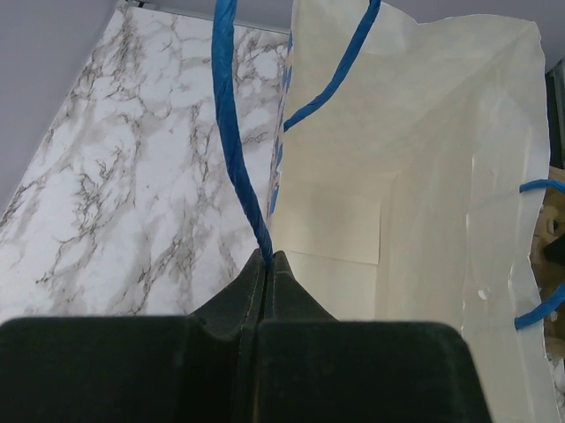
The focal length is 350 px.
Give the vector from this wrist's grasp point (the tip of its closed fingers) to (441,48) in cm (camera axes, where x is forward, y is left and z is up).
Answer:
(9.0, -11.6, 13.6)

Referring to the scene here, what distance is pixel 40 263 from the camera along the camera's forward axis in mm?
418

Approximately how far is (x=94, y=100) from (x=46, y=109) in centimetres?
6.4

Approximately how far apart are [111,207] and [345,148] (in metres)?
0.308

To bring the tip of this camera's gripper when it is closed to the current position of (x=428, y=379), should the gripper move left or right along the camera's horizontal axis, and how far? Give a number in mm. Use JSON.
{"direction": "right", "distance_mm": 19}

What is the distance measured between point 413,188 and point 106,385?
364 millimetres

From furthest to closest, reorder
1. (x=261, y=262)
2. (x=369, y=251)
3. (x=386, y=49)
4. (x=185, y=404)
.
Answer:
1. (x=369, y=251)
2. (x=386, y=49)
3. (x=261, y=262)
4. (x=185, y=404)

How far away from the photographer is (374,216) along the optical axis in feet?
1.389

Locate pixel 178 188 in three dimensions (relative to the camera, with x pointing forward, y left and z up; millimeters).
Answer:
(459, 141, 37)

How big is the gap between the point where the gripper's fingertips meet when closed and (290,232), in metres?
0.262

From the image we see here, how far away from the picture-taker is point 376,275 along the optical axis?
0.405 meters

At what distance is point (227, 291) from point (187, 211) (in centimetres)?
36.8

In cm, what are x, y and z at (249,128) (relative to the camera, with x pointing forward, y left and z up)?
(49.6, 5.1, 12.6)

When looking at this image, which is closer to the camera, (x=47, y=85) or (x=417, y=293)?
(x=417, y=293)

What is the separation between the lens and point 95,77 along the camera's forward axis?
20.47 inches

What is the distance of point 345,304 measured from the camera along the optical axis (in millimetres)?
393

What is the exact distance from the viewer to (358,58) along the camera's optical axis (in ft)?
0.818

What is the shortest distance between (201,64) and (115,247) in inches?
12.02

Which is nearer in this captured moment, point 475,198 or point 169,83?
point 475,198

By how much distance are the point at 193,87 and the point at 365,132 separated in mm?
309

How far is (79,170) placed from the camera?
464 millimetres

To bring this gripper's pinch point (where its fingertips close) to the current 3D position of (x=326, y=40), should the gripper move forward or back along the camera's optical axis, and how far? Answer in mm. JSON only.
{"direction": "forward", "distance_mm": 86}

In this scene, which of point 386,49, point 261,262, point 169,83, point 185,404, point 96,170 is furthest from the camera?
point 169,83

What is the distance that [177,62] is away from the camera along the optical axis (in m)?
0.535

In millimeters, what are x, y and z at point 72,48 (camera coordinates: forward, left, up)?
(505, 314, 248)

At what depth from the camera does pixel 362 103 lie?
0.956 feet

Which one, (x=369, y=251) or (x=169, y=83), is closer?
(x=369, y=251)
